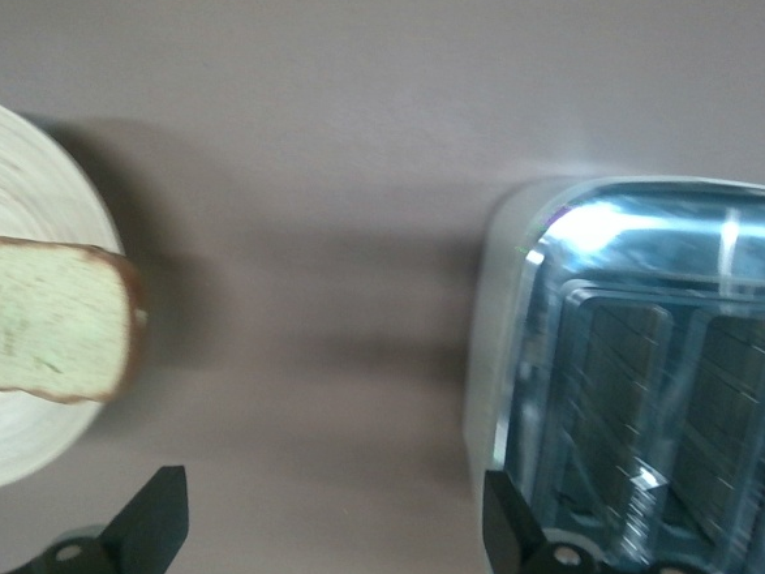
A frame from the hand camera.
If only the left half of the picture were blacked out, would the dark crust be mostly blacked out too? yes
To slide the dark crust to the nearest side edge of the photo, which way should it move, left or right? left
